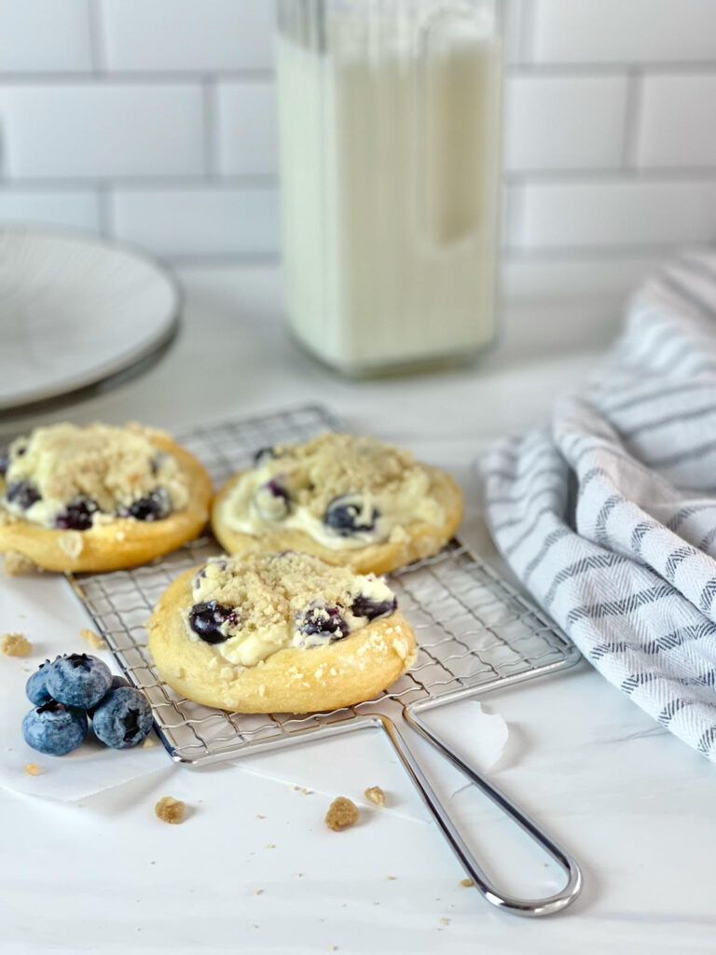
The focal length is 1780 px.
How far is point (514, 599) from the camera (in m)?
0.56
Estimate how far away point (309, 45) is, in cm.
63.4
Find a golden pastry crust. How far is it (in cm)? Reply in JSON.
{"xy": [280, 669], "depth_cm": 49.6}
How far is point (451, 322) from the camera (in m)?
0.69
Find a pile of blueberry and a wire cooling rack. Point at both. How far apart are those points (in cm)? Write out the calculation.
Pile of blueberry: pixel (82, 702), depth ≈ 48.7 cm
Wire cooling rack: pixel (443, 667), depth ≈ 52.0 cm
Offset across the image ≈ 10.0 cm
Depth offset = 52.0 - 48.7 = 3.3 cm
Distance = sqrt(offset across the image^2 + depth offset^2) = sqrt(10.0^2 + 3.3^2) = 10.5 cm
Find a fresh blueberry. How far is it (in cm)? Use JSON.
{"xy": [78, 680], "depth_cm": 48.6}
